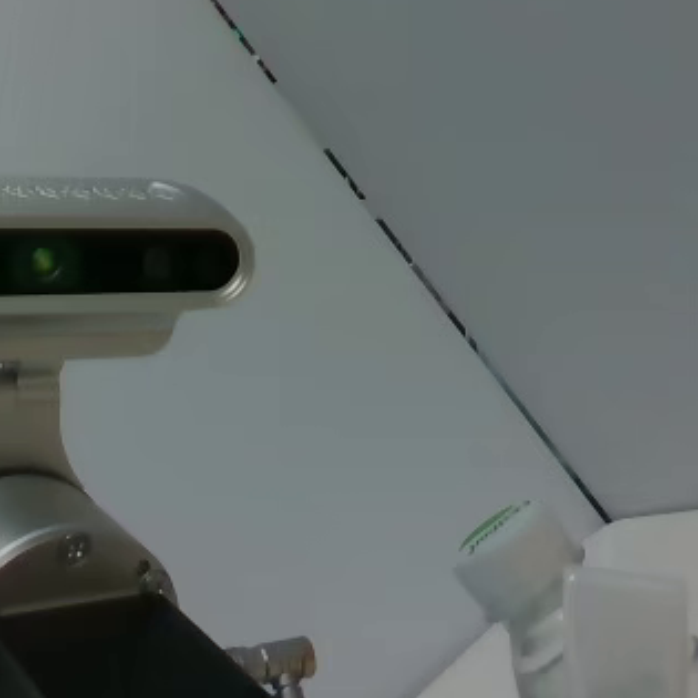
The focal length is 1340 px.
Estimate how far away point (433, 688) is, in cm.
89.2
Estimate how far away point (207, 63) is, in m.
0.957
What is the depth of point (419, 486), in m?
0.931
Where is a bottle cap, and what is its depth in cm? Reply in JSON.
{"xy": [521, 552], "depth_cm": 36.2}
